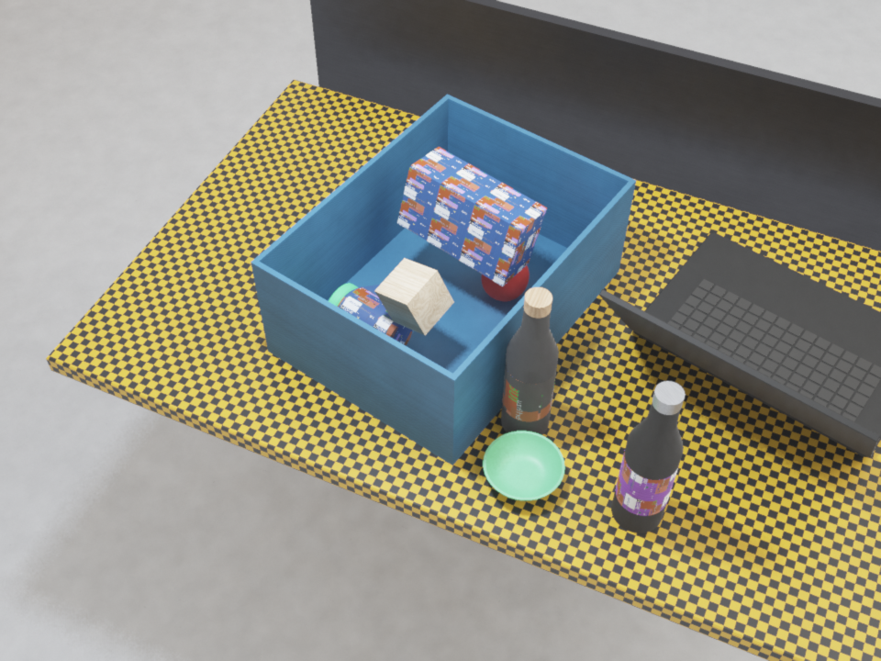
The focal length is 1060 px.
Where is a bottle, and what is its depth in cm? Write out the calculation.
Location: (650, 463)
Endpoints: (625, 448), (678, 464)
Apparent size = √((678 - 625)² + (464 - 448)²) = 55 px
Actual size ≈ 5.7 cm
Depth = focal length × actual size / apparent size = 1060 × 5.7 / 55 = 109.9 cm
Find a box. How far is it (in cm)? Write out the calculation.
Location: (471, 215)
Endpoints: (406, 180), (532, 251)
Apparent size = √((532 - 406)² + (251 - 180)²) = 145 px
Actual size ≈ 18.4 cm
Depth = focal length × actual size / apparent size = 1060 × 18.4 / 145 = 134.5 cm
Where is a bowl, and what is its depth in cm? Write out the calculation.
Location: (523, 465)
Endpoints: (497, 439), (550, 492)
Apparent size = √((550 - 497)² + (492 - 439)²) = 75 px
Actual size ≈ 9.0 cm
Depth = focal length × actual size / apparent size = 1060 × 9.0 / 75 = 127.2 cm
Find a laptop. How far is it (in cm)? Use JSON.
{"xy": [771, 339], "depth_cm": 139.8}
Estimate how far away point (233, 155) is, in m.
1.650
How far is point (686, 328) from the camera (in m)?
1.411
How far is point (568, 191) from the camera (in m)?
1.442
